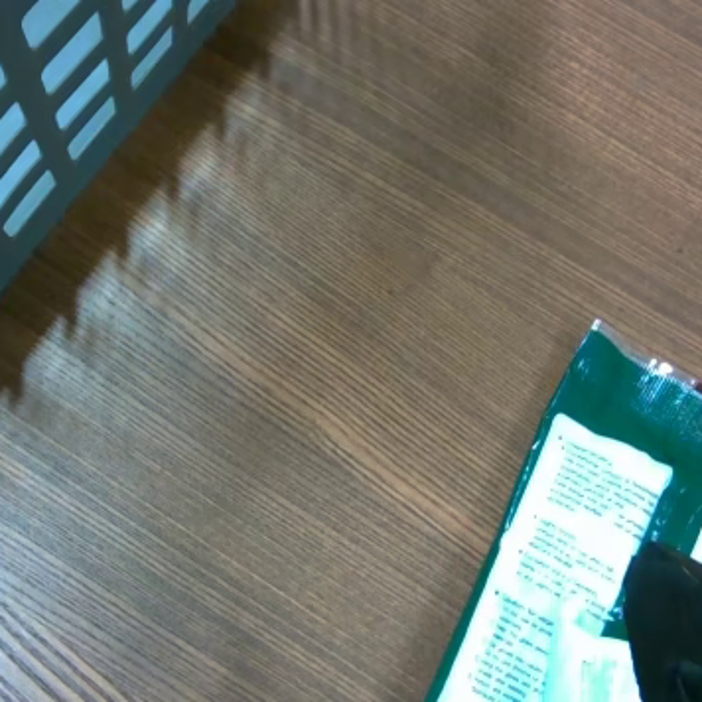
> Is the green package @ (659, 464) on the left or right of the gripper as seen in the photo?
For alignment with the green package @ (659, 464), the direction of travel is right.
> Robot, how far forward along the gripper's axis is the green package @ (659, 464) from your fingertips, in inches?
Counting only the direction the gripper points, the green package @ (659, 464) is ahead of the jaw tips by 5.8 in.
